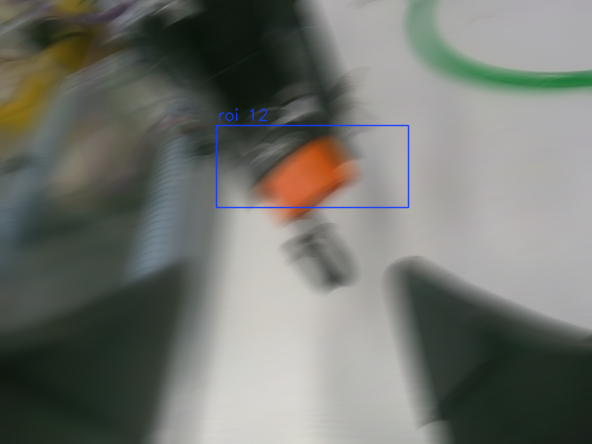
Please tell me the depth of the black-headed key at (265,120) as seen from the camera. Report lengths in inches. 8.2
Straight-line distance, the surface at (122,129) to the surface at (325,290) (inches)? 22.6
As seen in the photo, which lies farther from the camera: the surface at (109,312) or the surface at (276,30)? surface at (276,30)
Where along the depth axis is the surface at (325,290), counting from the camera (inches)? 13.1
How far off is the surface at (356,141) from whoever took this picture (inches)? 16.0
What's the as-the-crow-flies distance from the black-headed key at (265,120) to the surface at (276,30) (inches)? 1.9
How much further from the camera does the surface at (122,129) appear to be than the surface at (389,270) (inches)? 15.0
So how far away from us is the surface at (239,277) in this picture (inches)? 14.8
